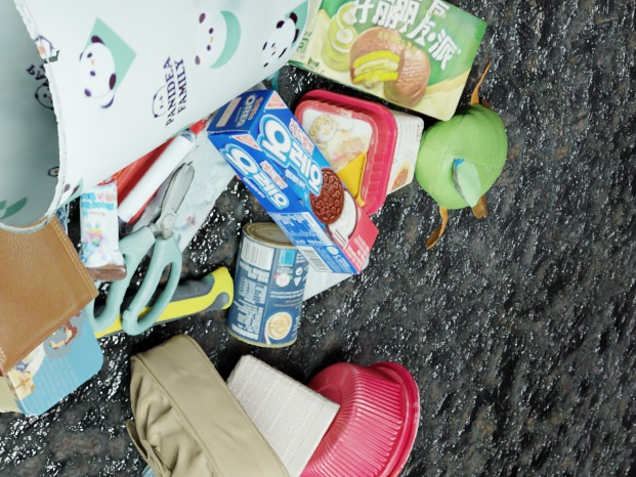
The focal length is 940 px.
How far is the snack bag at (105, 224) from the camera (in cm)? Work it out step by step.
Opposite edges: (94, 185), (104, 282)
True span: about 8.1 cm
Apparent span = sqrt((104 - 94)^2 + (282 - 185)^2) = 98 px
Distance = focal length * true span / apparent span = 940 * 8.1 / 98 = 77.7 cm
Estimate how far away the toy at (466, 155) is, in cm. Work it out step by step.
Opposite edges: (489, 62), (427, 248)
True span: about 22.7 cm
Apparent span = sqrt((489 - 427)^2 + (248 - 62)^2) = 196 px
Distance = focal length * true span / apparent span = 940 * 22.7 / 196 = 108.9 cm
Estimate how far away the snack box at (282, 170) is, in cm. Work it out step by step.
Opposite edges: (231, 100), (360, 272)
True span: about 20.2 cm
Apparent span = sqrt((360 - 231)^2 + (272 - 100)^2) = 215 px
Distance = focal length * true span / apparent span = 940 * 20.2 / 215 = 88.3 cm
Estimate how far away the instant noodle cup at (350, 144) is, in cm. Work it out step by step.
Opposite edges: (303, 94), (383, 204)
True span: about 14.2 cm
Apparent span = sqrt((383 - 303)^2 + (204 - 94)^2) = 136 px
Distance = focal length * true span / apparent span = 940 * 14.2 / 136 = 98.1 cm
